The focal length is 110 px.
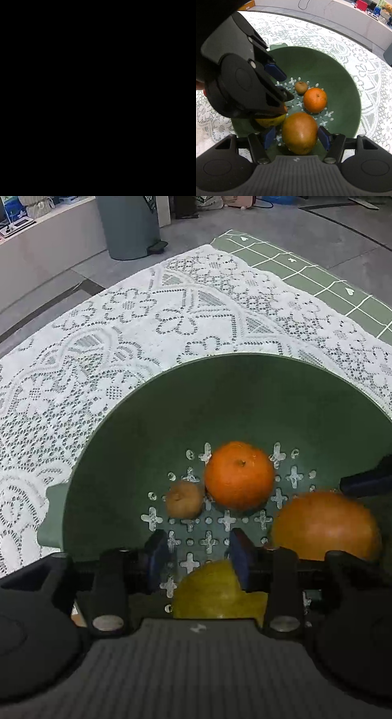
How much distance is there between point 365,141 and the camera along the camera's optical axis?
74mm

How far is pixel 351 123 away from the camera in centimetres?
15.3

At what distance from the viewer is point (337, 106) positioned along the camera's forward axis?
206 millimetres

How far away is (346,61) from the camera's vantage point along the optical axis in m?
0.294

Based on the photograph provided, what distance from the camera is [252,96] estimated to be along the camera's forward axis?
0.071m

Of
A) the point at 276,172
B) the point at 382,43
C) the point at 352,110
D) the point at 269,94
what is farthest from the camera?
the point at 382,43

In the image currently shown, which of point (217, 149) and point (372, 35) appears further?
point (372, 35)

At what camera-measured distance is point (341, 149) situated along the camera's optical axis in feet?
0.220

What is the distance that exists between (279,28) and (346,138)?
1.315 ft

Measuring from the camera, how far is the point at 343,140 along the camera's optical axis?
0.264 ft

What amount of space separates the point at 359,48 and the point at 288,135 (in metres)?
0.387

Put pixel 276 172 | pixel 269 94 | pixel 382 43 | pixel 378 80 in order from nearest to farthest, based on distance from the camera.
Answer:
pixel 276 172 < pixel 269 94 < pixel 378 80 < pixel 382 43

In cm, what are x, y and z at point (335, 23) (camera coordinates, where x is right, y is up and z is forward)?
(50.7, 94.8, 112.7)

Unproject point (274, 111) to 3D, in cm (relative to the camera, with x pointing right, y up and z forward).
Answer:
(-1.7, -1.1, 9.4)

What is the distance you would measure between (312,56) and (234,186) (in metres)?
0.212

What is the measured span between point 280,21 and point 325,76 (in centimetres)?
32.7

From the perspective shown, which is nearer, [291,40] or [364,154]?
[364,154]

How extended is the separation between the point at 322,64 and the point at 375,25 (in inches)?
52.30

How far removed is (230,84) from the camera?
55 millimetres

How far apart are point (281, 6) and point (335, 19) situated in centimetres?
79.9

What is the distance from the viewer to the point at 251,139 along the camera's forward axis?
81 mm

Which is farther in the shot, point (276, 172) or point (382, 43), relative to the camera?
point (382, 43)

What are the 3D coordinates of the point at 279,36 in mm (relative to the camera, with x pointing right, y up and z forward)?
(-47, 199, 327)
